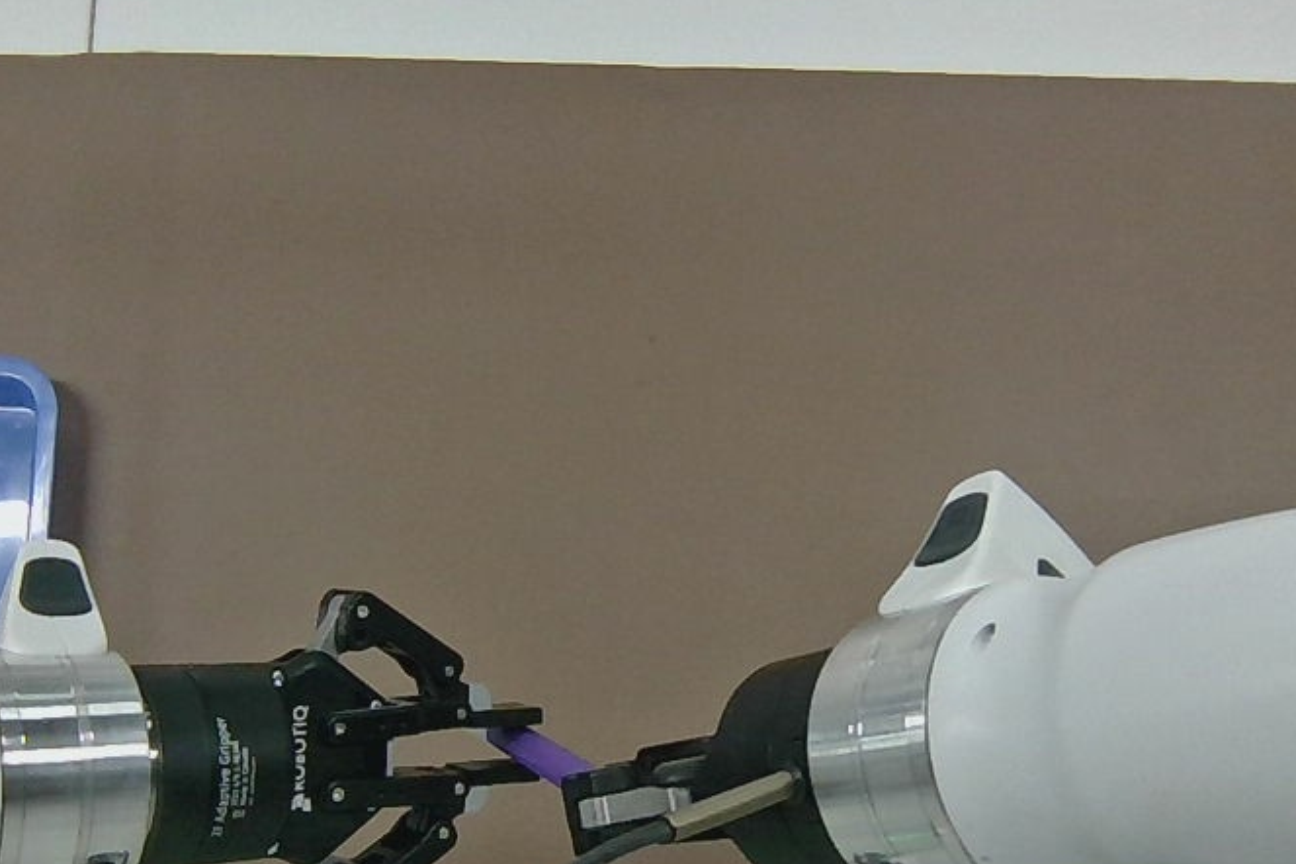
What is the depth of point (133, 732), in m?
0.452
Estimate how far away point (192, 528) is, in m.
0.888
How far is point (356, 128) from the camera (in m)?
0.926
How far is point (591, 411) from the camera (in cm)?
89.8
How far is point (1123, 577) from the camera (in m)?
0.308
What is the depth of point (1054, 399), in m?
0.905
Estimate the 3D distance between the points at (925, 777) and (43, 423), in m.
0.719
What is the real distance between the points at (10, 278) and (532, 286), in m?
0.350
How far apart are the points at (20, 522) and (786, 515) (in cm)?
49.6
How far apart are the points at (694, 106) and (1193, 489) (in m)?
0.429
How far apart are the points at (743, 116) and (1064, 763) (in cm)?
72.7
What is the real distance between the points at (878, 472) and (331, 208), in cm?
41.7
